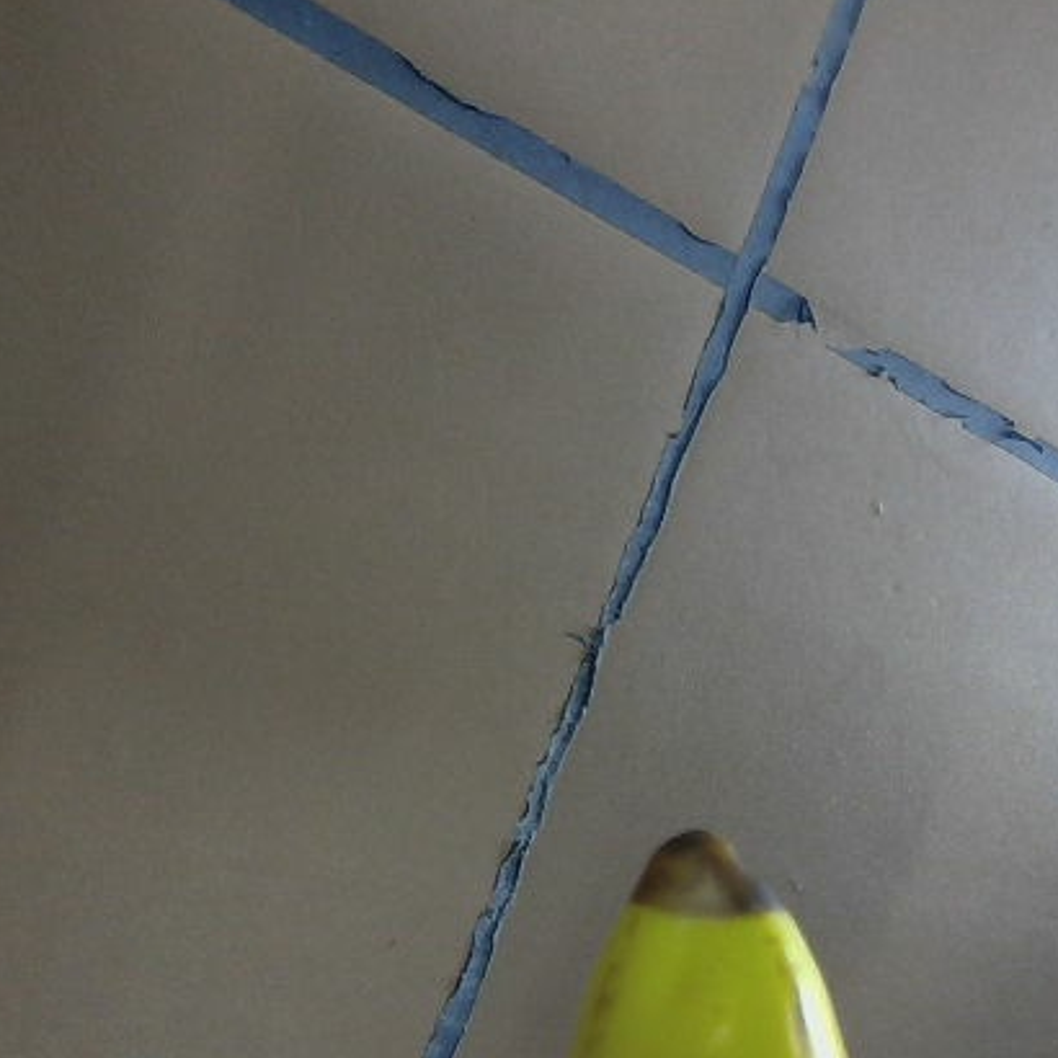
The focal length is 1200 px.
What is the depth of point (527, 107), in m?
0.296
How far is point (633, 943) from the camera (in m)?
0.136
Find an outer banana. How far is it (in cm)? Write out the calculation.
Position in the image: (708, 1038)
Opposite edges: (592, 987), (824, 987)
Size in pixels = 824 - 592 = 232 px
Real size ≈ 2.6 cm
Distance = focal length · real size / size in pixels = 1200 · 2.6 / 232 = 13.4 cm
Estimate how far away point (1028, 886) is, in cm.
45.6
